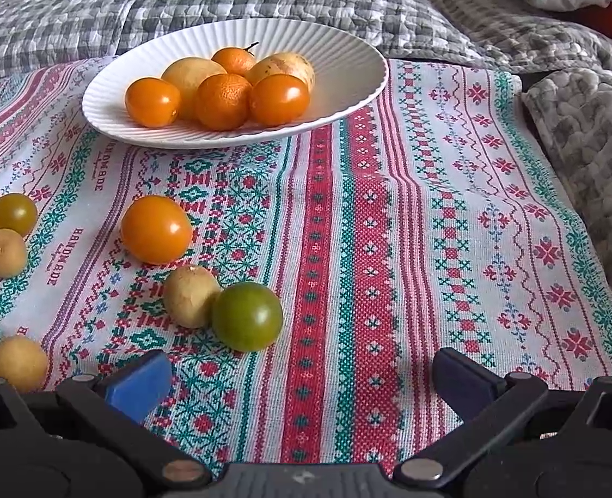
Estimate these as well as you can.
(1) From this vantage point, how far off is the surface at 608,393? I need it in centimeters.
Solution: ~6.8 centimeters
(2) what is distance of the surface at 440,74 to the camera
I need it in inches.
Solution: ~11.6 inches
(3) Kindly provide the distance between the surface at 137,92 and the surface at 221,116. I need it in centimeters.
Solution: ~5.7 centimeters
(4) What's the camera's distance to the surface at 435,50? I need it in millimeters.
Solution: ~312 millimeters
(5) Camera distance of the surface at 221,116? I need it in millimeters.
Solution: ~227 millimeters
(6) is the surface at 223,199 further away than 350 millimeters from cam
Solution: no
